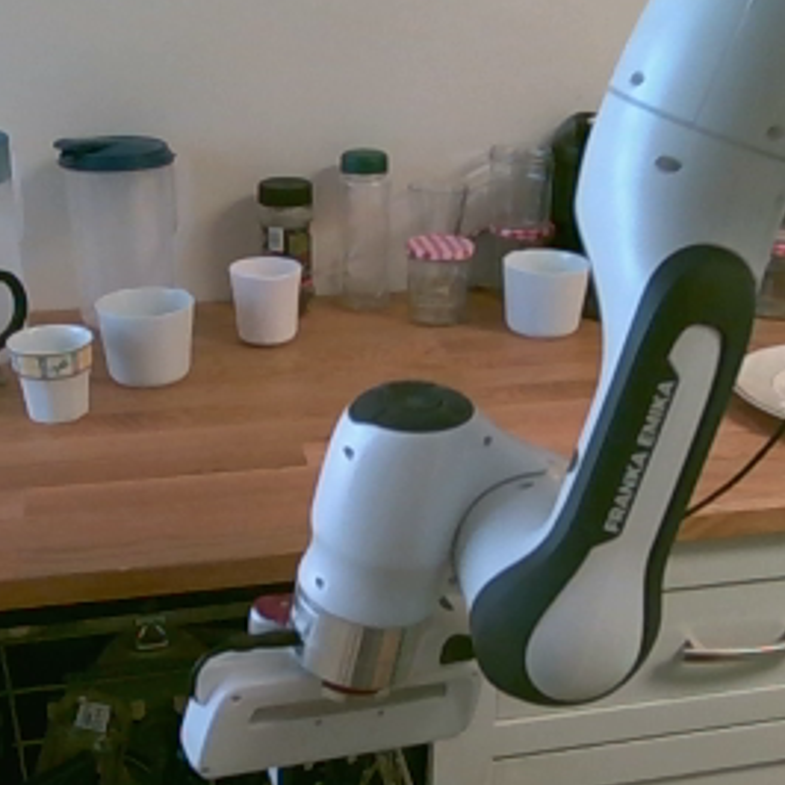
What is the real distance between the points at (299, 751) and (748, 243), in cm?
40.7
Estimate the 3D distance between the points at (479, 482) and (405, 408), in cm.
6.1
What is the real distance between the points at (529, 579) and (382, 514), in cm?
10.6
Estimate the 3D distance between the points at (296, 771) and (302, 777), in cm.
0.7
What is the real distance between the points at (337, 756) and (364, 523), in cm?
19.7
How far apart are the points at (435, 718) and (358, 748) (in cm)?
5.7
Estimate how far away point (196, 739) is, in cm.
72.3
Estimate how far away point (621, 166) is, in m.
0.580
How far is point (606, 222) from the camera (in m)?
0.583
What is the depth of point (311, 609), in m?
0.709
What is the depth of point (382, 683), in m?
0.713
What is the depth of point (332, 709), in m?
0.747
